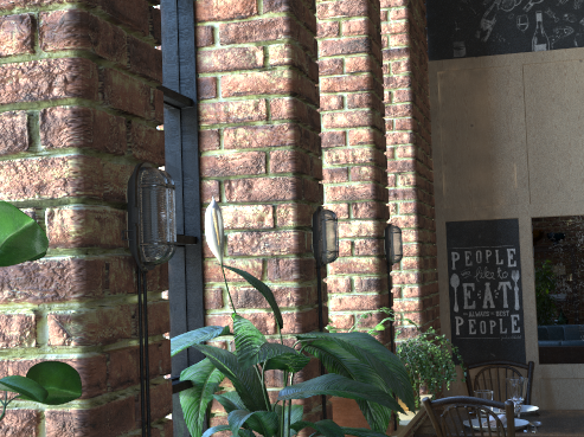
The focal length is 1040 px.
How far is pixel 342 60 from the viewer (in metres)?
3.76

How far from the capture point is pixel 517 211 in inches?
219

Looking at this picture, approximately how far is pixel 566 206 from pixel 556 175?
171mm

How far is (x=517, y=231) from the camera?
557 cm

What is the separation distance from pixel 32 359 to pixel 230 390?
1245mm

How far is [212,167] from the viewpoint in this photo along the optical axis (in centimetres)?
258

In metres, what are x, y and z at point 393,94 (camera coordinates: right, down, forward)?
(0.48, -0.59, 4.94)

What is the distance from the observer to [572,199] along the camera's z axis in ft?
18.1

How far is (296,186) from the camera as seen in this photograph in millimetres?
2536

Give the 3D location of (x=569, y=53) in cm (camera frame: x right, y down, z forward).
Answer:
(145, -87, 553)

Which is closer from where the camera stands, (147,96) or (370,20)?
(147,96)

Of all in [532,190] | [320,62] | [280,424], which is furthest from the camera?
[532,190]

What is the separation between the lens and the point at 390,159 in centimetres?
494

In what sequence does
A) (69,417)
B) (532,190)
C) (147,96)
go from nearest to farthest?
(69,417), (147,96), (532,190)

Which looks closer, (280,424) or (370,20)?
(280,424)

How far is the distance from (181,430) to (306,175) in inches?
27.7

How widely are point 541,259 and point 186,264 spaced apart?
3350 millimetres

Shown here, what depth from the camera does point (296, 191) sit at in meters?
2.54

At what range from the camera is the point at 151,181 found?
1466 mm

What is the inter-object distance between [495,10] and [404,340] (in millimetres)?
1939

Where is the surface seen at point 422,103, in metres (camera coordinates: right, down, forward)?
(0.66, -0.58, 5.31)

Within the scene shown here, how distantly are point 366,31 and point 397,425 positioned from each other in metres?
1.46
